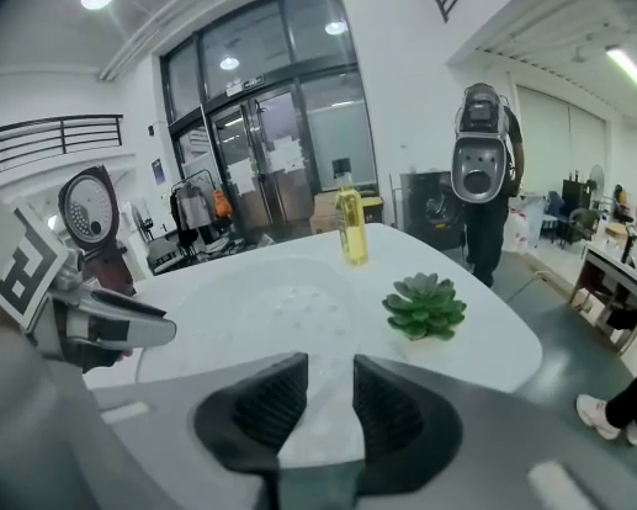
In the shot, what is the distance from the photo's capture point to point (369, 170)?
2.65m

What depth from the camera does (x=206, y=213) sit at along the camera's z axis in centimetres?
306.6

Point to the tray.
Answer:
[269, 306]

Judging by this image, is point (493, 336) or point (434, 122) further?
point (434, 122)

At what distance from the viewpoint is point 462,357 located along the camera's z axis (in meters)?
0.14

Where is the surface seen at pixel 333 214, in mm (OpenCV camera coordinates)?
(175, -482, 2206)

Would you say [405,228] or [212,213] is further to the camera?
[212,213]

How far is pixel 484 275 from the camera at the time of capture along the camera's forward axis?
1026 millimetres

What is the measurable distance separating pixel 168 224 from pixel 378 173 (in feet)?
13.15

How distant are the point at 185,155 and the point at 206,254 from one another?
1957 millimetres

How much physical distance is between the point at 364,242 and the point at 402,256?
91 millimetres

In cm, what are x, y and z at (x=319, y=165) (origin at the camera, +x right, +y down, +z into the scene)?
(0.8, -138.5, 274.5)

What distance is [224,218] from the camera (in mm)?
3002

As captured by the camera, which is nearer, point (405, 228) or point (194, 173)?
point (405, 228)

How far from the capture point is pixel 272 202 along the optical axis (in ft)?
10.15

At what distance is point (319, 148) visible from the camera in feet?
8.64

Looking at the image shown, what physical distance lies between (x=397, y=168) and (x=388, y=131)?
1.659 ft

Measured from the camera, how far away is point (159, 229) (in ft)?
10.47
